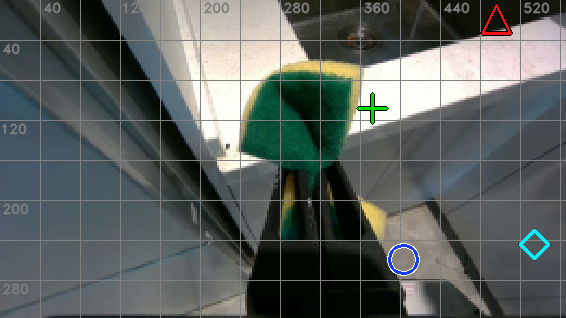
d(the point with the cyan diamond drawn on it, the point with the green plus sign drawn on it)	75.1 centimeters
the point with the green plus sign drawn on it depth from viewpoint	37.7 centimeters
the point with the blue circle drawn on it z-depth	112.5 centimeters
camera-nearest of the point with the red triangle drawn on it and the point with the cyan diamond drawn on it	the point with the red triangle drawn on it
